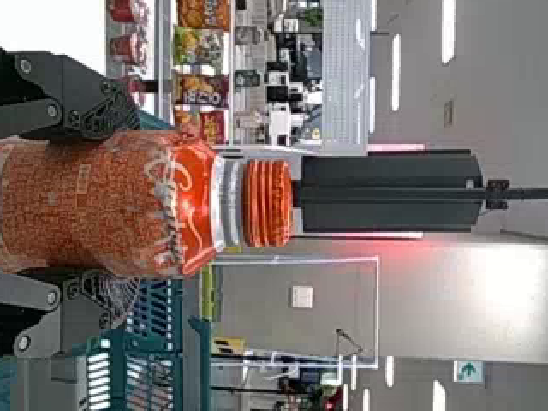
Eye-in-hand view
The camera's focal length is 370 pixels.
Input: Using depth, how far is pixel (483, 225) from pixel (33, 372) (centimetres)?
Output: 323.8 centimetres
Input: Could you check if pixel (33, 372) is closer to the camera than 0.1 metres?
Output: No
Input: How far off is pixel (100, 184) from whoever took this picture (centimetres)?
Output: 13.3 centimetres
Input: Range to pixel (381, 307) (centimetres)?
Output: 222.0 centimetres
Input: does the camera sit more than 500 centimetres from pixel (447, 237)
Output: No
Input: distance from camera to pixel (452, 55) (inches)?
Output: 154.2 inches
